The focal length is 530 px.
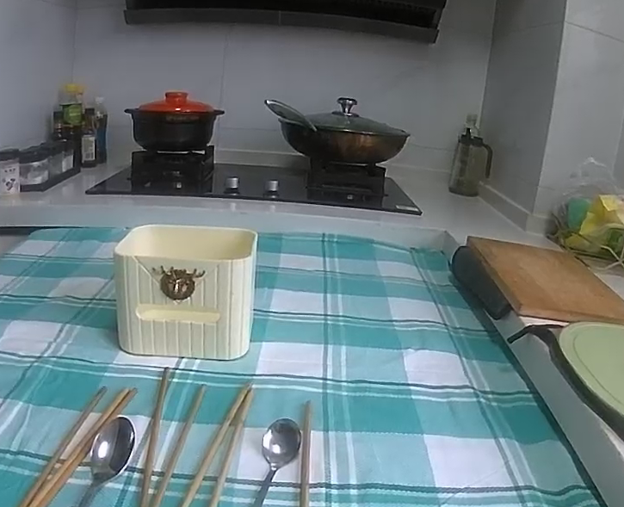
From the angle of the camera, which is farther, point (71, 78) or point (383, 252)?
point (71, 78)

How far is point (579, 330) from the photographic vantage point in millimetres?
598

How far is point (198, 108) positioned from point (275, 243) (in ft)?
1.461

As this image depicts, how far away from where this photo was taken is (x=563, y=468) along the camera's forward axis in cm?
44.9

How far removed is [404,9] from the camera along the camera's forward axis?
4.408 feet

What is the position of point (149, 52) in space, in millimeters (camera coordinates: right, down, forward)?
(-481, -623, 1467)

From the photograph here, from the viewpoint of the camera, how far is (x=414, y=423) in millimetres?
512

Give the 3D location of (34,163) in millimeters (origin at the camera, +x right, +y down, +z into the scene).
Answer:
(-647, -236, 1121)

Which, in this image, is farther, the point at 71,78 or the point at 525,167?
the point at 71,78

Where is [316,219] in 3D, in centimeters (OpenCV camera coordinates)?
(0.8, -6.9, 105.3)

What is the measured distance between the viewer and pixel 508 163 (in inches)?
51.07

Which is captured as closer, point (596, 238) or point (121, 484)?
point (121, 484)

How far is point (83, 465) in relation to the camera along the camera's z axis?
1.334 ft

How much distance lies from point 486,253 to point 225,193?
0.583m

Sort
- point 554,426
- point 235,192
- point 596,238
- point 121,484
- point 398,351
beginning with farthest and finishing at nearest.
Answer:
point 235,192
point 596,238
point 398,351
point 554,426
point 121,484

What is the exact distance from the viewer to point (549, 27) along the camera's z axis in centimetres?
107.5

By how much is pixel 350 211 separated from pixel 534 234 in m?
0.422

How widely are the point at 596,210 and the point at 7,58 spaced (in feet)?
4.401

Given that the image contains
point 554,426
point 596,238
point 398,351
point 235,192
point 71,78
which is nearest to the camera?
point 554,426

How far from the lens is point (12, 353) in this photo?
567 millimetres

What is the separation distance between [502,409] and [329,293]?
34.3 centimetres

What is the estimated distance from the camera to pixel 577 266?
85.7cm

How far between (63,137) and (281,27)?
68.9cm
